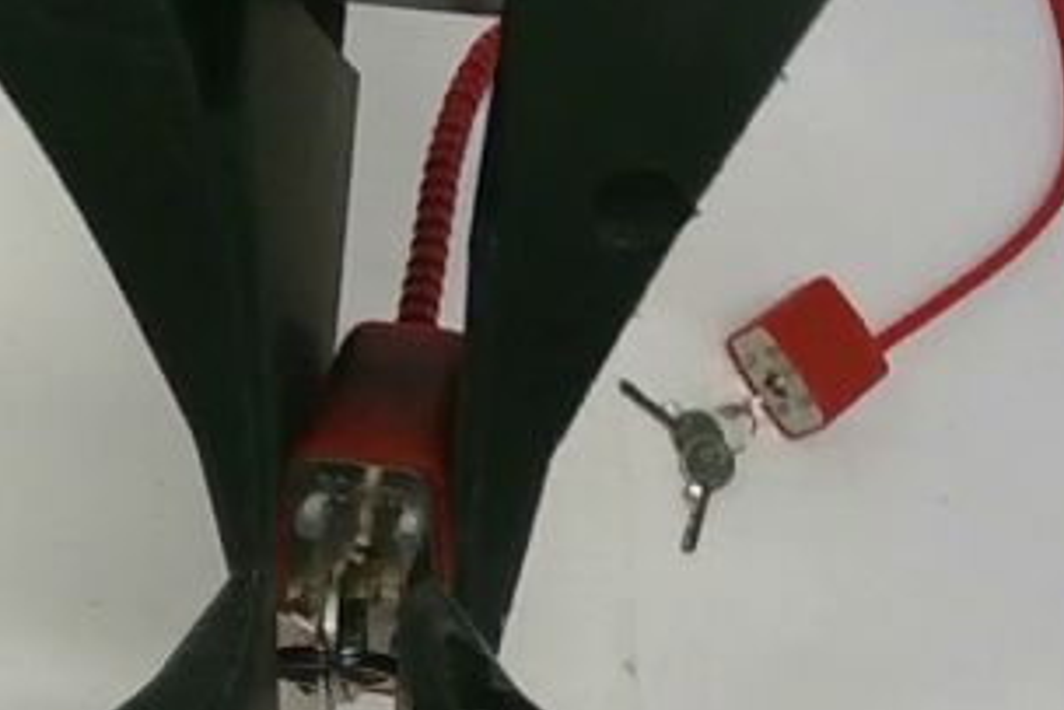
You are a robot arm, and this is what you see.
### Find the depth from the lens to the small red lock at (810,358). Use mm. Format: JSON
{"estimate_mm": 360}

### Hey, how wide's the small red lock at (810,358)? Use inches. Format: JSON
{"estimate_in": 1.4}

